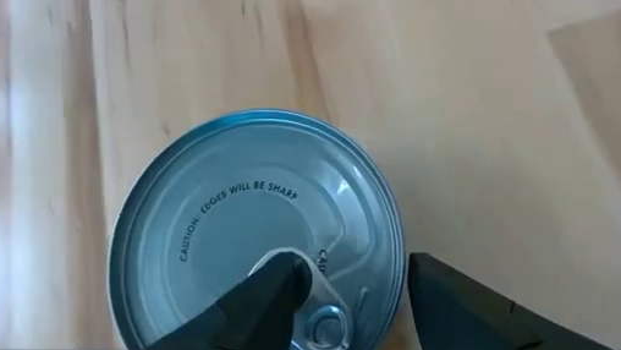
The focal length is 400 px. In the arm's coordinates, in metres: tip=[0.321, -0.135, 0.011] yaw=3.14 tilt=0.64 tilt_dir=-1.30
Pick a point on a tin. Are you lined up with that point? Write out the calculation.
Tin: pixel (253, 256)
Spot straight below the gripper: (356, 273)
Error right in the picture ≈ -0.028 m
Error up in the picture ≈ 0.005 m
Picture right, in the arm's axes = (cos(yaw), sin(yaw)) = (cos(3.14), sin(3.14)) = (-1.000, 0.002)
Picture up, in the arm's axes = (-sin(yaw), cos(yaw)) = (-0.002, -1.000)
Move = error right × picture right + error up × picture up = -0.028 × (-1.000, 0.002) + 0.005 × (-0.002, -1.000) = (0.028, -0.005) m
Target = tip + move = (0.321, -0.135) + (0.028, -0.005) = (0.349, -0.140) m
Distance to move = √(0.028² + (-0.005)²) = 0.028 m
Lined up (within 0.02 m)? 0.028 ≥ 0.02, so no
